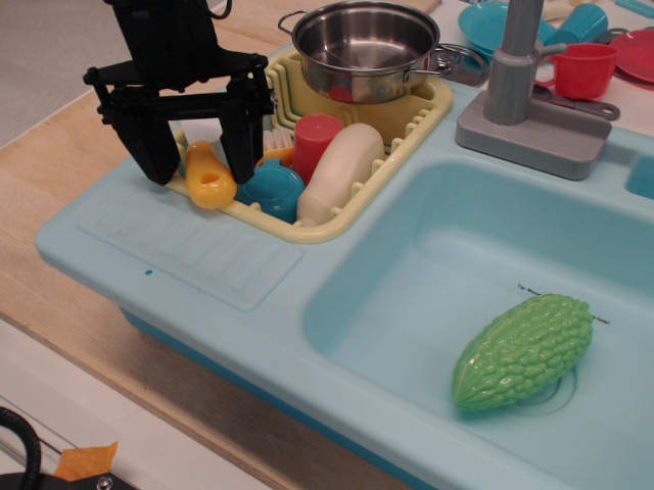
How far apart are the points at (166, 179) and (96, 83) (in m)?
0.065
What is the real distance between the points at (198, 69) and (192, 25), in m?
0.022
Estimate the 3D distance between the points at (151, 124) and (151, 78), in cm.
3.8
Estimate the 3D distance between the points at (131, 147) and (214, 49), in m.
0.071
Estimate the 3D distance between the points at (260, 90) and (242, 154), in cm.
3.6
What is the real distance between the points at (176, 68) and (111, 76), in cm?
4.2
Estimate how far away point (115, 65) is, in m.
0.335
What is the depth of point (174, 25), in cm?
29.4
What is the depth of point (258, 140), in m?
0.352
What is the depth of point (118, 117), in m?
0.331
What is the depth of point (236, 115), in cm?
31.5
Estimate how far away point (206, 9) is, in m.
0.327
